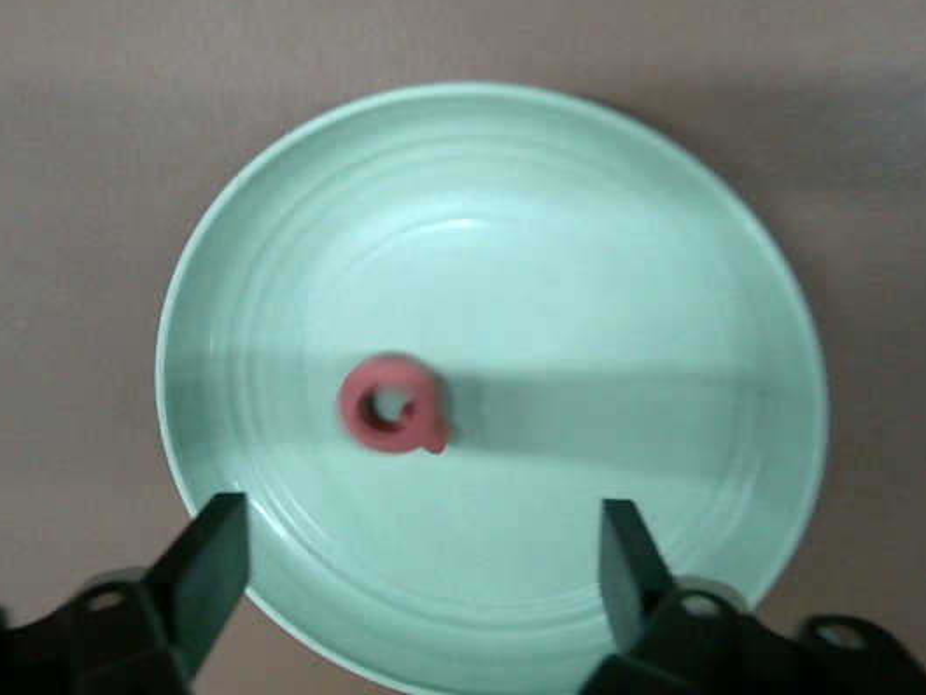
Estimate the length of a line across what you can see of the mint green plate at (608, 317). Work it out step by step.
Real span ≈ 18.5 cm
Edges: (349, 105), (607, 630)
Span in pixels = √((607 - 349)² + (630 - 105)²) = 585 px
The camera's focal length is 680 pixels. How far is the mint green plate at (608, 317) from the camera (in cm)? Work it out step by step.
Depth = focal length · real span / span in pixels = 680 · 18.5 / 585 = 21.5 cm
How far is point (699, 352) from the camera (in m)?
0.202
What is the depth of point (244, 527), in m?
0.150
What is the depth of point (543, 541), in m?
0.227
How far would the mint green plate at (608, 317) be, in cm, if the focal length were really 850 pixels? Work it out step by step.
Depth = focal length · real span / span in pixels = 850 · 18.5 / 585 = 26.9 cm
